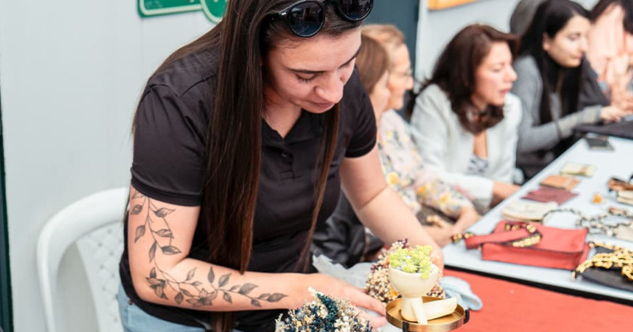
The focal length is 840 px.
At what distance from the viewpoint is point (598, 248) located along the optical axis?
235 cm

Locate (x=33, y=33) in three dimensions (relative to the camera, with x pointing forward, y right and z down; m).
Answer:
(2.26, -0.75, -0.35)

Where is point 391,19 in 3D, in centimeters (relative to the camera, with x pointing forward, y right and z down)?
(422, 38, -73)

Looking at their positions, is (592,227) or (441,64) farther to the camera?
(441,64)

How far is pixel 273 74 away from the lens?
58.2 inches

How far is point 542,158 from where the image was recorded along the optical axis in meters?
4.18

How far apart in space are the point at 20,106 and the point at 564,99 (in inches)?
124

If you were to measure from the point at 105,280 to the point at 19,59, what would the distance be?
0.63 meters

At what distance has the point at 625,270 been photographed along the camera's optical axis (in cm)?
214

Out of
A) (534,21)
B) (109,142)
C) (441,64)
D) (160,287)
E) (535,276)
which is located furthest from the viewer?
(534,21)

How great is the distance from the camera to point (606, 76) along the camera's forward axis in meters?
5.17

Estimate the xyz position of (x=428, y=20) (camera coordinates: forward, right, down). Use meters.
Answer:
(4.61, 0.61, -0.80)

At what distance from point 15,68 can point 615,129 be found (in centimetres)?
267

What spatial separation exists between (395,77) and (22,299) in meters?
1.43

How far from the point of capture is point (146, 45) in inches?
105

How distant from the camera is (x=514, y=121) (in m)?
3.71

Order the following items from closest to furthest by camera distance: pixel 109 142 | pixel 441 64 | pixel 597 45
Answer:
pixel 109 142, pixel 441 64, pixel 597 45

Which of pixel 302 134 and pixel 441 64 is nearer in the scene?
pixel 302 134

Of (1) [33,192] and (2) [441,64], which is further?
(2) [441,64]

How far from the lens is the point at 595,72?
4804 millimetres

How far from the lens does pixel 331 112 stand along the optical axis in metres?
1.68

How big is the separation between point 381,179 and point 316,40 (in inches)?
24.1

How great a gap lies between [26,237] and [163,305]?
0.86 m
